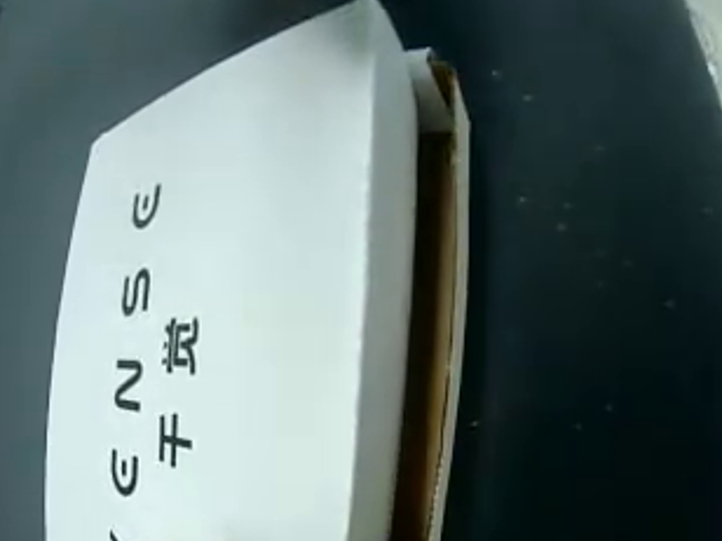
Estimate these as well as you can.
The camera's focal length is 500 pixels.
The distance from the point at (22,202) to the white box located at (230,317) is 284 millimeters.
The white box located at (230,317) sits 119 millimeters from the camera.
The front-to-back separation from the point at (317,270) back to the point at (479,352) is 39 millimeters.
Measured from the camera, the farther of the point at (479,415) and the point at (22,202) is the point at (22,202).
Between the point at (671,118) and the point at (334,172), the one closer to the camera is the point at (334,172).
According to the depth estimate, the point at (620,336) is 132 millimeters from the camera.
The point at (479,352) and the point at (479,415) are 19 millimeters apart.
